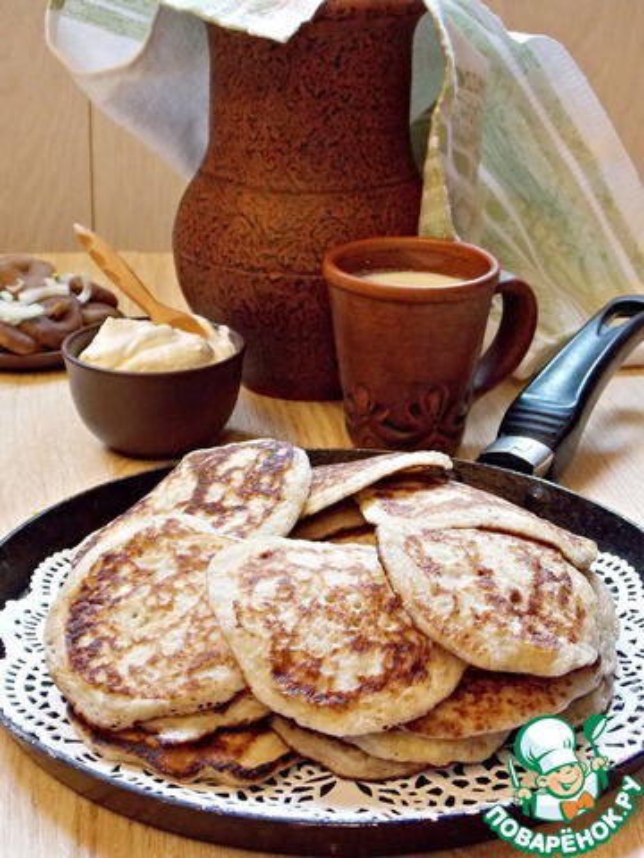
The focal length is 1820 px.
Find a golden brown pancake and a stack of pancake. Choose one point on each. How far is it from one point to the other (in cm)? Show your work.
Golden brown pancake: at (326, 635), depth ≈ 66.0 cm
Stack of pancake: at (324, 617), depth ≈ 66.3 cm
Gap in the image plane ≈ 0.6 cm
Depth gap = 66.3 - 66.0 = 0.3 cm
Distance = √(gap in the image plane² + depth gap²) = √(0.6² + 0.3²) = 0.7 cm
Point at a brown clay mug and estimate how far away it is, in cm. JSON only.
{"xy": [421, 336], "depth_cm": 88.9}
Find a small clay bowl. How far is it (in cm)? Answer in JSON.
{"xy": [152, 401], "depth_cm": 90.1}
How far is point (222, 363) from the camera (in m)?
0.91
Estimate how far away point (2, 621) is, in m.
0.73
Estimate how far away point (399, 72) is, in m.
0.95
